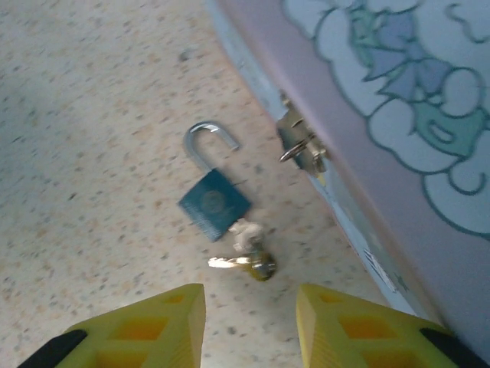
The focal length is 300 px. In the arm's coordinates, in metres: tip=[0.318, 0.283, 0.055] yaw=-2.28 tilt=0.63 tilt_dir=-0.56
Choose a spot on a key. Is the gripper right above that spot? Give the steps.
Key: at (243, 259)
Where the gripper would land: (260, 280)
Offset right in the picture ~ -0.006 m
Offset up in the picture ~ 0.009 m
Picture right, in the arm's axes = (cos(yaw), sin(yaw)) = (cos(-2.28), sin(-2.28)) = (-0.651, -0.759)
Picture up, in the arm's axes = (-sin(yaw), cos(yaw)) = (0.759, -0.651)
Move = offset right * picture right + offset up * picture up = -0.006 * (-0.651, -0.759) + 0.009 * (0.759, -0.651) = (0.011, -0.001) m
Goal = tip + move = (0.318, 0.283) + (0.011, -0.001) = (0.329, 0.282) m
Length of the move = sqrt(0.011**2 + (-0.001)**2) = 0.011 m
Lined up (within 0.02 m)? 0.011 < 0.02, so yes
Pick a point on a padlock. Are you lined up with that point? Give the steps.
Padlock: at (214, 203)
Where the gripper would land: (260, 280)
Offset right in the picture ~ -0.019 m
Offset up in the picture ~ 0.034 m
Picture right, in the arm's axes = (cos(yaw), sin(yaw)) = (cos(-2.28), sin(-2.28)) = (-0.651, -0.759)
Picture up, in the arm's axes = (-sin(yaw), cos(yaw)) = (0.759, -0.651)
Move = offset right * picture right + offset up * picture up = -0.019 * (-0.651, -0.759) + 0.034 * (0.759, -0.651) = (0.038, -0.008) m
Goal = tip + move = (0.318, 0.283) + (0.038, -0.008) = (0.356, 0.275) m
Length of the move = sqrt(0.038**2 + (-0.008)**2) = 0.039 m
Lined up (within 0.02 m)? 0.039 >= 0.02, so no
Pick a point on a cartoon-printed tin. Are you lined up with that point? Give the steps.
Cartoon-printed tin: at (367, 84)
Where the gripper would land: (260, 280)
Offset right in the picture ~ 0.031 m
Offset up in the picture ~ 0.052 m
Picture right, in the arm's axes = (cos(yaw), sin(yaw)) = (cos(-2.28), sin(-2.28)) = (-0.651, -0.759)
Picture up, in the arm's axes = (-sin(yaw), cos(yaw)) = (0.759, -0.651)
Move = offset right * picture right + offset up * picture up = 0.031 * (-0.651, -0.759) + 0.052 * (0.759, -0.651) = (0.019, -0.057) m
Goal = tip + move = (0.318, 0.283) + (0.019, -0.057) = (0.337, 0.226) m
Length of the move = sqrt(0.019**2 + (-0.057)**2) = 0.060 m
Lined up (within 0.02 m)? 0.060 >= 0.02, so no
